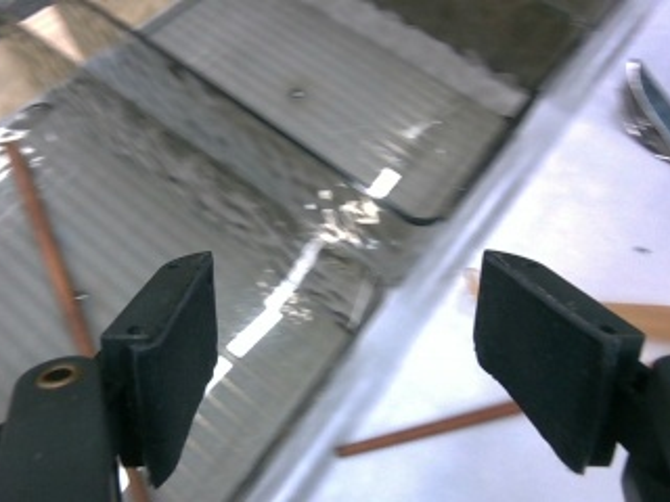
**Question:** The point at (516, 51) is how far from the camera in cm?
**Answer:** 26.5 cm

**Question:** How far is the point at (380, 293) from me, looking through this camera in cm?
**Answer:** 16.5 cm

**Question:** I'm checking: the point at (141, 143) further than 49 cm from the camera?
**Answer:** no

